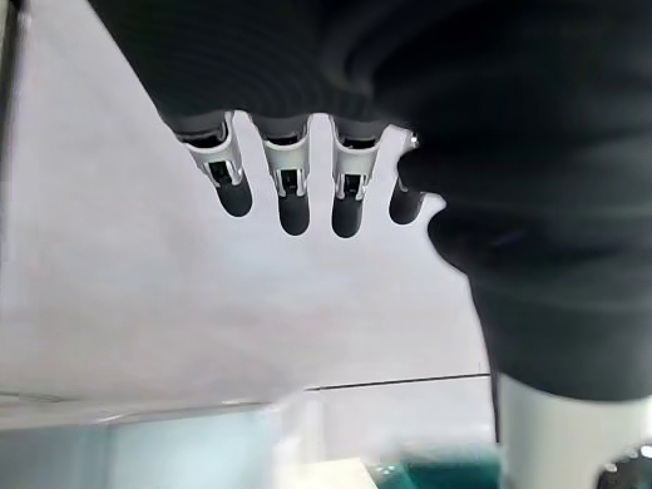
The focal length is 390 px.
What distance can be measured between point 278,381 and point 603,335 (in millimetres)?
765

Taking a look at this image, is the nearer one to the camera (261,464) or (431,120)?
(431,120)

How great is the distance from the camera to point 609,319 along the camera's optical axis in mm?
60

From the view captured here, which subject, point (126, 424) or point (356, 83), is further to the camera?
point (126, 424)

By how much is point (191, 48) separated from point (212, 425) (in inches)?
11.35

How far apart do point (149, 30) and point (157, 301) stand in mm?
797

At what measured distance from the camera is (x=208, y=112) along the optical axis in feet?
0.328

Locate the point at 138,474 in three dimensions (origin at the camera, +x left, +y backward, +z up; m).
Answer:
(0.144, -0.286, -0.176)

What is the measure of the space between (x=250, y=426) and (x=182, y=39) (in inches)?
11.28

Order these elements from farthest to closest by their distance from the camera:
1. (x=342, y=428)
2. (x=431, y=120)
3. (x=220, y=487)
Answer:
(x=342, y=428)
(x=220, y=487)
(x=431, y=120)

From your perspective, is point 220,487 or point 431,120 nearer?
point 431,120

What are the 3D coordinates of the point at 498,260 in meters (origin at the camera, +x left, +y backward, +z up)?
(-0.028, -0.064, -0.003)

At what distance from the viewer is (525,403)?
0.249ft

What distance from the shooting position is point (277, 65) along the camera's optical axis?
0.078m

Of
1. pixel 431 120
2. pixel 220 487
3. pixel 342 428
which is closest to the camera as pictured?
pixel 431 120

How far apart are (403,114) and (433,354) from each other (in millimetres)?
784

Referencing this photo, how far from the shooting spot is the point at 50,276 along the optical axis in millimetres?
803

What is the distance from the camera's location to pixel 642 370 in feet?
0.204

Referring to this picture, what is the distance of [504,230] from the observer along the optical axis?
63 mm

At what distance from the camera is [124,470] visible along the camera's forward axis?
287 millimetres

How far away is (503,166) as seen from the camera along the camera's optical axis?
0.057 metres

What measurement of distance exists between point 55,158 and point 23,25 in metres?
0.325

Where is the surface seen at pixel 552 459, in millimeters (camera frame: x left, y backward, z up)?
(-47, -76, -44)
